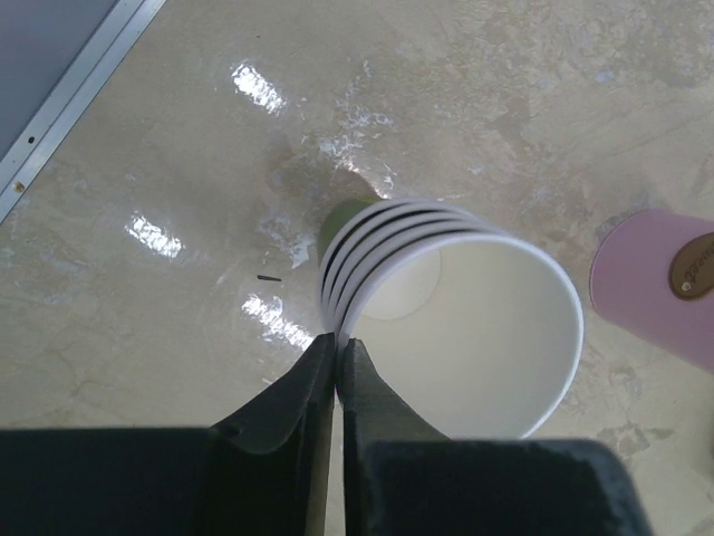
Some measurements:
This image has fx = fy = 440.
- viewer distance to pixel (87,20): 24.3 centimeters
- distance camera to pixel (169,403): 31.6 centimeters
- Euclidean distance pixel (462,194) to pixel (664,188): 18.1 centimeters
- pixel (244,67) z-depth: 26.6 centimeters
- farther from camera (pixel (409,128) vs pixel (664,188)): pixel (664,188)
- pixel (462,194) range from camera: 32.0 centimeters
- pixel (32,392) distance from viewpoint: 29.2 centimeters
